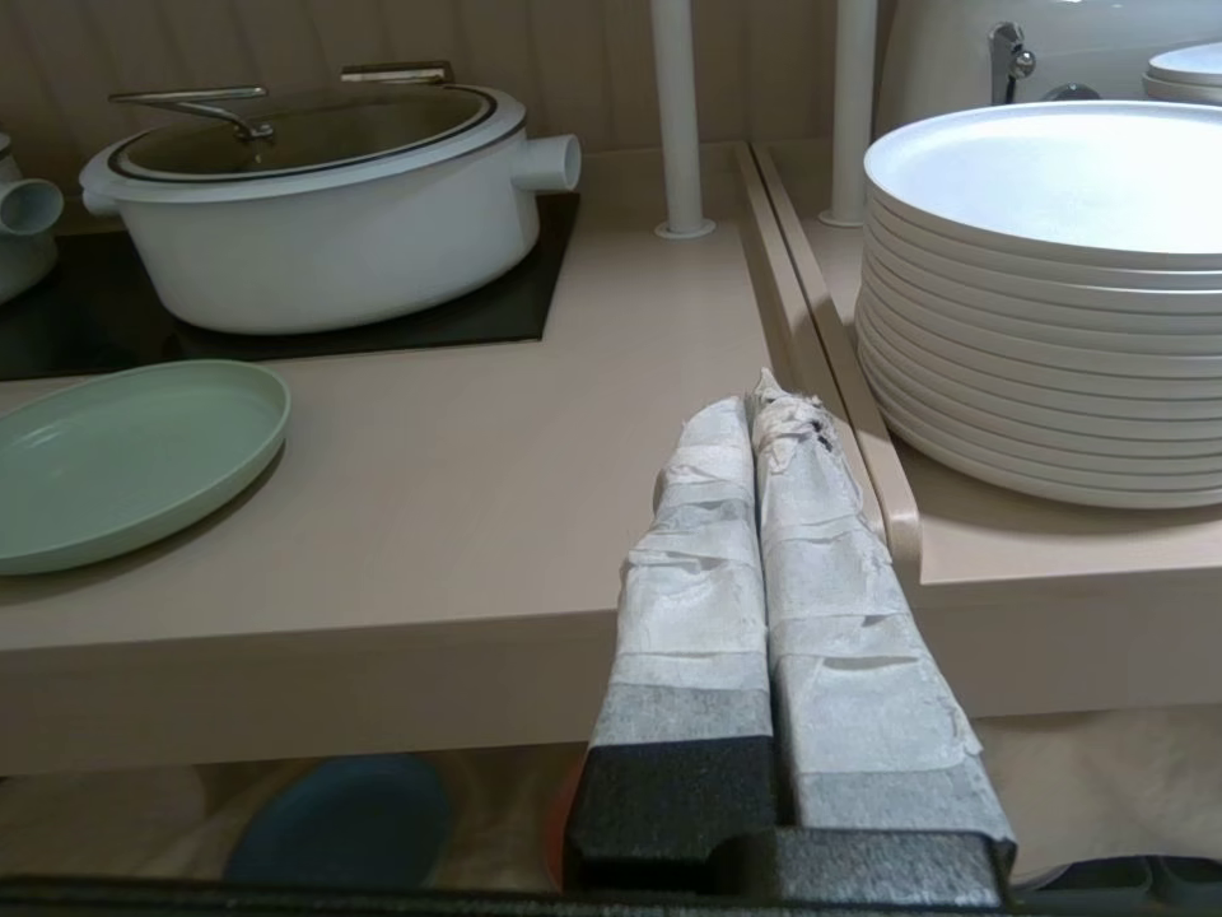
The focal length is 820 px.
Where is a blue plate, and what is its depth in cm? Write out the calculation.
Pixel: (349, 832)
Opposite edges: (251, 821), (451, 821)
Apparent size = 451 - 251 = 200 px
True size ≈ 18.4 cm
Depth = focal length × true size / apparent size = 820 × 18.4 / 200 = 75.4 cm
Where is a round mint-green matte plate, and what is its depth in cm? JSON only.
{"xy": [111, 462], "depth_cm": 45.8}
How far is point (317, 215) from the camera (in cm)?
53.7
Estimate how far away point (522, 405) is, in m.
0.483
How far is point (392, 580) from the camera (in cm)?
35.9
